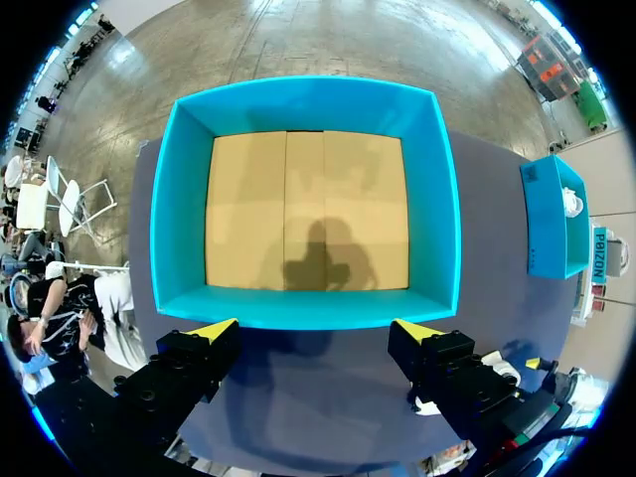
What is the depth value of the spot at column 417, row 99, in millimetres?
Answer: 217
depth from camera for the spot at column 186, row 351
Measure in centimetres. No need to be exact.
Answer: 6
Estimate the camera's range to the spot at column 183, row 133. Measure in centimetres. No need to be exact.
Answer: 24
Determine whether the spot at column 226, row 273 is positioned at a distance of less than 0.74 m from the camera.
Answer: Yes
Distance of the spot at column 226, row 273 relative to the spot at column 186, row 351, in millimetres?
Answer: 294
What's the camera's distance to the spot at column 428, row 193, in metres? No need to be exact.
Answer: 0.27
